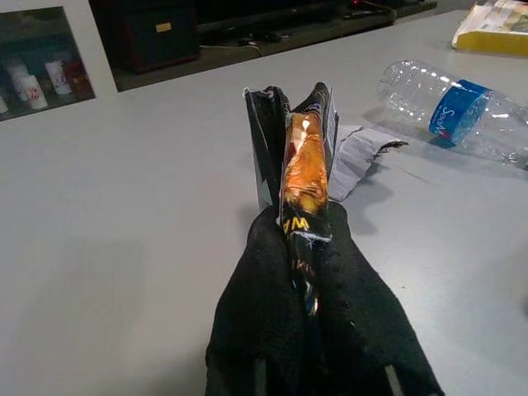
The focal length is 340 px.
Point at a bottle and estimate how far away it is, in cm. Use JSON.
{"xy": [463, 116], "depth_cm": 28.5}
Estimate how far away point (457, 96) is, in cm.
29.0
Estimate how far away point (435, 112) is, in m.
0.302
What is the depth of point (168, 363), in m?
0.161
